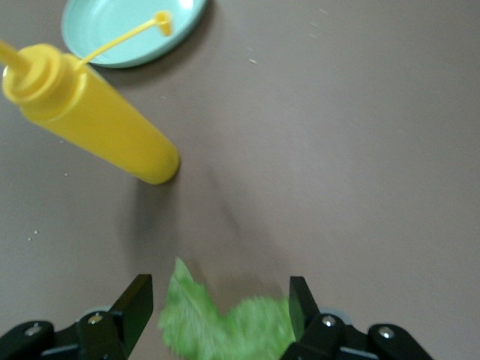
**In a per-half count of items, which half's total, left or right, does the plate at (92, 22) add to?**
left

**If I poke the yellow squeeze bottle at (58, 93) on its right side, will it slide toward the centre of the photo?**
no

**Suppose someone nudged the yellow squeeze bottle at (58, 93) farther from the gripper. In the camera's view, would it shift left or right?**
left

